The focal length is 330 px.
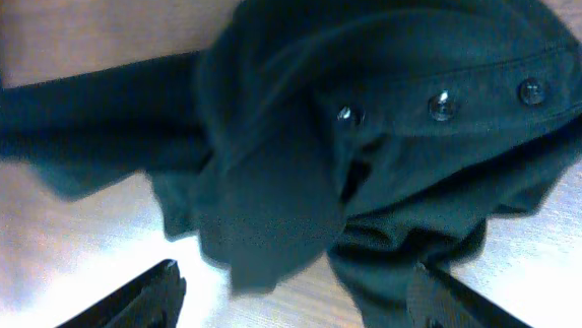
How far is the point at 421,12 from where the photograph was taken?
159mm

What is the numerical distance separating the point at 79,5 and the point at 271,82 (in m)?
0.31

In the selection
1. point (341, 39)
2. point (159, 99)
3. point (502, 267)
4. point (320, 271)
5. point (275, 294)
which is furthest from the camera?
point (275, 294)

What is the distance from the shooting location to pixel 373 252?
0.22 meters

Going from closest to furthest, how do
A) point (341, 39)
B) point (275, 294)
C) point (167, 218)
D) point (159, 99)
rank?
point (341, 39), point (159, 99), point (275, 294), point (167, 218)

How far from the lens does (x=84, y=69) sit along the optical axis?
1.161 feet

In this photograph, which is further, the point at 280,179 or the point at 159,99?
the point at 159,99

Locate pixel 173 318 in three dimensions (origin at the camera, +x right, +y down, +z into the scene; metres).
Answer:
(-0.033, 0.043, 0.092)

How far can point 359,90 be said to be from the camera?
0.16 m

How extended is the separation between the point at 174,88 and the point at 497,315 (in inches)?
6.95

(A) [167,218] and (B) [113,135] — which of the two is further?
(A) [167,218]

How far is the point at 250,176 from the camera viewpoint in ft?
0.53

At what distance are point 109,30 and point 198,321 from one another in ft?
1.00

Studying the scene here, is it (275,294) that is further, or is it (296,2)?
(275,294)

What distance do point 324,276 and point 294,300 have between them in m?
0.04

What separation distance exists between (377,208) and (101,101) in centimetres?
16.4

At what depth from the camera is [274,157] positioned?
160 millimetres

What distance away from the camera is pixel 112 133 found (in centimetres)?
17.4

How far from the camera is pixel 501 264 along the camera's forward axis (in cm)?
20.5

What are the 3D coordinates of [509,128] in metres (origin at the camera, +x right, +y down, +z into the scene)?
(0.112, -0.018, 0.166)

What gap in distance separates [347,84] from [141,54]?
23.8 centimetres

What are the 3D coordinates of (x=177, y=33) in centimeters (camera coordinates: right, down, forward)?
(-10.1, -11.7, 29.1)

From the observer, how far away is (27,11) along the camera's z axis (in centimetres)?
38.4
